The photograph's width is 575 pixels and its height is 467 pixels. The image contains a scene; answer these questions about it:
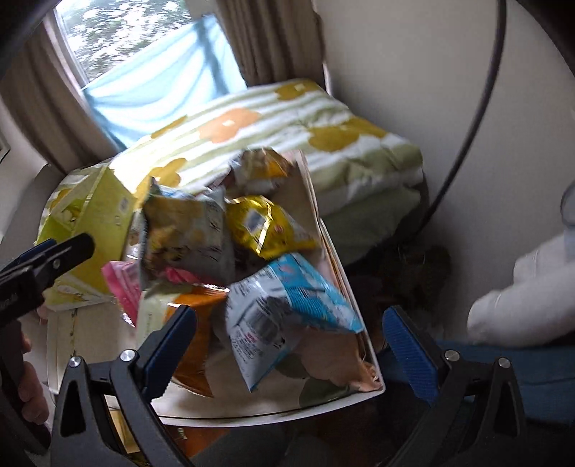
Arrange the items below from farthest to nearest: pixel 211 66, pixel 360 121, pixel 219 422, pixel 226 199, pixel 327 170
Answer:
pixel 211 66, pixel 360 121, pixel 327 170, pixel 226 199, pixel 219 422

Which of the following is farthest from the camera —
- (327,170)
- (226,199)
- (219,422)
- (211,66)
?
(211,66)

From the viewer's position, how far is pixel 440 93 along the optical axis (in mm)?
386

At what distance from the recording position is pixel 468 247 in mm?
507

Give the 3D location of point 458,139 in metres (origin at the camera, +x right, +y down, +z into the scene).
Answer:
(0.461, -0.288, 0.409)

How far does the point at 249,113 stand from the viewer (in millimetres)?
858

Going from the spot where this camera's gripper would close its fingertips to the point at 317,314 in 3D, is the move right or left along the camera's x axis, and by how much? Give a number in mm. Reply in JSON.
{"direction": "right", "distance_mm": 21}

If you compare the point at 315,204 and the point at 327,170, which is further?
the point at 327,170

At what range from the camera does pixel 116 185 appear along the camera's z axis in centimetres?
33.4

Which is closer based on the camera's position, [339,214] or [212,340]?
[212,340]

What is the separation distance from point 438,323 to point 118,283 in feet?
3.20

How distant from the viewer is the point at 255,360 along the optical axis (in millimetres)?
156

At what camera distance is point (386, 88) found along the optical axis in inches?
24.28

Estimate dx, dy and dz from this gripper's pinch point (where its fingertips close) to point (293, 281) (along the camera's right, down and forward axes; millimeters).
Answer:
(4, -7, 53)

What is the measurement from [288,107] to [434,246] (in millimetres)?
803

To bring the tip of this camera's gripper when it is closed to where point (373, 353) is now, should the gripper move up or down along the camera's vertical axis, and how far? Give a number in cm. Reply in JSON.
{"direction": "down", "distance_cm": 5.7}

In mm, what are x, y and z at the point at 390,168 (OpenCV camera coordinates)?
(257, -194, 485)

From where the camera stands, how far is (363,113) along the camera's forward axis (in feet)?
2.87

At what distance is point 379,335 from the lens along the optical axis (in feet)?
1.86

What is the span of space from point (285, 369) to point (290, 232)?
14.8 cm

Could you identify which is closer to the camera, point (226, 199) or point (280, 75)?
point (226, 199)

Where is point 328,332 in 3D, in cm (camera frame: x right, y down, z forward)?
(4.2, 9.1, 21.7)

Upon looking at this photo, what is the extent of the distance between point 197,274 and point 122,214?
0.28 meters

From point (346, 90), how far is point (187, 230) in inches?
45.75

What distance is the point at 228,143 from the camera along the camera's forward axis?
0.77 meters

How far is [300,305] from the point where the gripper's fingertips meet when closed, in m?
0.04

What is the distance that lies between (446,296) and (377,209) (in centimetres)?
46.4
